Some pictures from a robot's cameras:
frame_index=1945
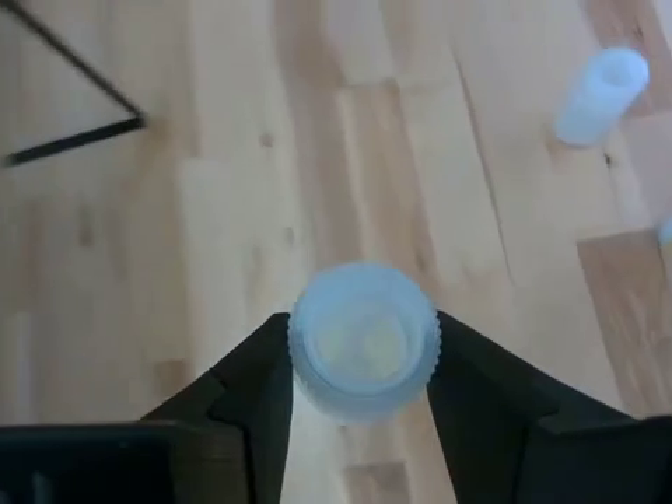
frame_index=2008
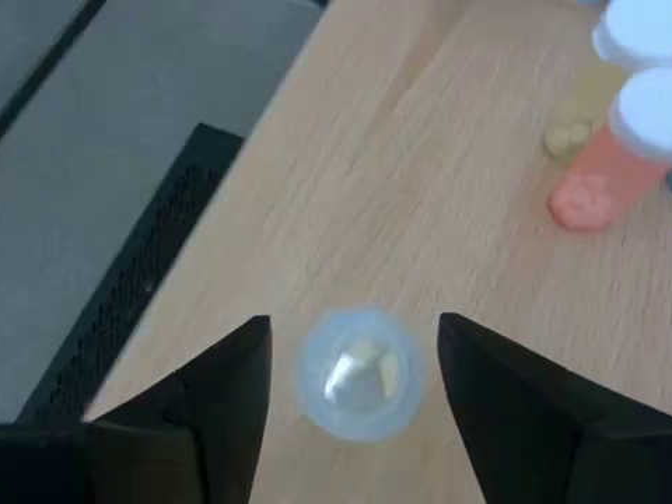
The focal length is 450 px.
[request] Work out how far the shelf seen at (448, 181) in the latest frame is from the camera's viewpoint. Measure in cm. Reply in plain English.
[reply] Its depth is about 19.0 centimetres.
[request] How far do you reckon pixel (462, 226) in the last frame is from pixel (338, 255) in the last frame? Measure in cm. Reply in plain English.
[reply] approx 5.1 centimetres
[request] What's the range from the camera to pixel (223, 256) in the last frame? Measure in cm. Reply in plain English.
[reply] Around 18.6 centimetres.
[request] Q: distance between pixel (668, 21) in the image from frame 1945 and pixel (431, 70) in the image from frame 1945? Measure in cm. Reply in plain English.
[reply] Straight line: 15.5 centimetres.
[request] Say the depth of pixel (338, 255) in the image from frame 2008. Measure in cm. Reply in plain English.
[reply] About 18.3 centimetres.
